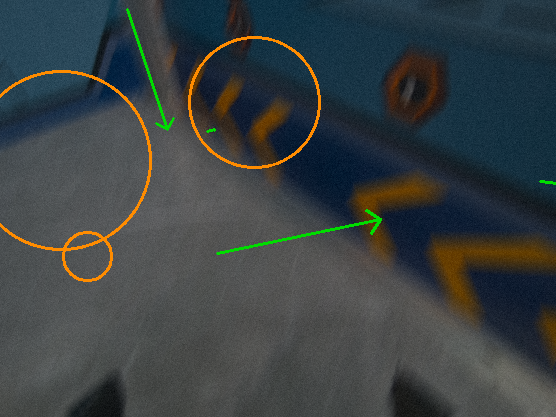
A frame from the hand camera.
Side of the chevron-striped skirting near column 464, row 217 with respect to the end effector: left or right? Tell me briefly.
I'd say right.
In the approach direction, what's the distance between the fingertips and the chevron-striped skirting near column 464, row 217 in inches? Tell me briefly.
I'd say 4.8 in.
